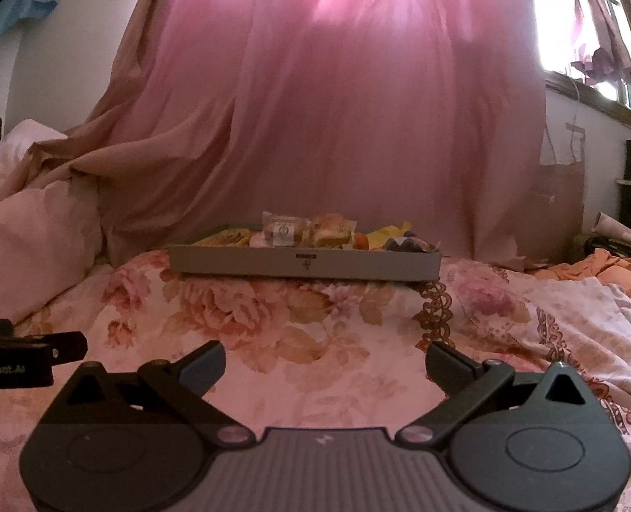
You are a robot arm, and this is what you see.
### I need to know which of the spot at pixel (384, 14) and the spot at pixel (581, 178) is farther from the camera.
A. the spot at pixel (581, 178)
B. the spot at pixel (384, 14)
A

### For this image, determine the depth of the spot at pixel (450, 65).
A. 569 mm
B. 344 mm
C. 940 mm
A

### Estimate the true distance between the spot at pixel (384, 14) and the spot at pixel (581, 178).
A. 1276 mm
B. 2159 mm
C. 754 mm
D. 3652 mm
C

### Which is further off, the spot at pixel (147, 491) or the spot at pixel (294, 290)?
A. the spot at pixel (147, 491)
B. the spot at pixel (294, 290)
B

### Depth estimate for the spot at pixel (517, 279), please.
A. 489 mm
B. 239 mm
A

